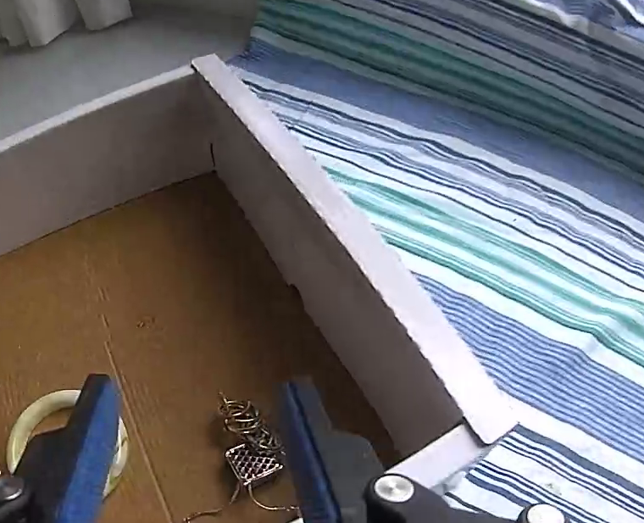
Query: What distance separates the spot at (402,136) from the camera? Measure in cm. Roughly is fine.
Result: Around 41 cm.
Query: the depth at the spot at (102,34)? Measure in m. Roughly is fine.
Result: Estimated at 0.53 m.
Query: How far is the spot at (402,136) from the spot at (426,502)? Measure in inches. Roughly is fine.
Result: My estimate is 14 in.
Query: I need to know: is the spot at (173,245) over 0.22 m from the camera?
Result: Yes.
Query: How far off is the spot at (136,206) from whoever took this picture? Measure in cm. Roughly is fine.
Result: Roughly 36 cm from the viewpoint.
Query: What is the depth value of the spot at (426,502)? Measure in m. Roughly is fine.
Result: It's roughly 0.08 m from the lens.
